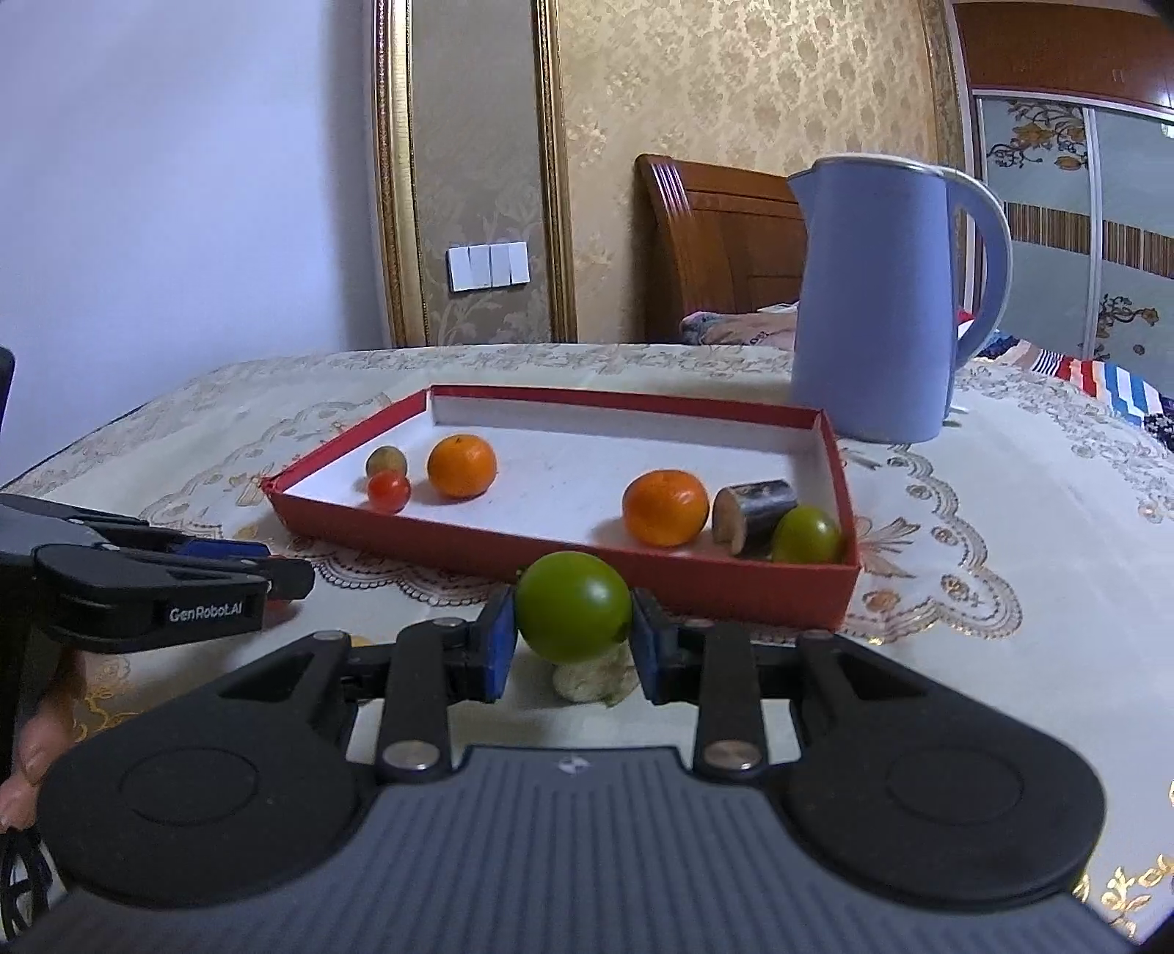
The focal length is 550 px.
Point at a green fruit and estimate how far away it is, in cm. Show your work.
Pixel: (572, 604)
Edges: (563, 551), (582, 661)
Apparent span = √((582 − 563)² + (661 − 551)²) = 112 px
True span ≈ 2.8 cm
Distance = focal length × true span ÷ apparent span = 550 × 2.8 ÷ 112 = 13.8 cm
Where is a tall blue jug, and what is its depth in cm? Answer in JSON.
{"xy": [878, 346], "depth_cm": 36.9}
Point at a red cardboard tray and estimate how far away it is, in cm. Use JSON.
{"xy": [569, 452], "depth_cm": 38.7}
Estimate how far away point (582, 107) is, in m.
1.072
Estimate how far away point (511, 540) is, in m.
0.236
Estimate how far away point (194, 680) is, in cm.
18.8
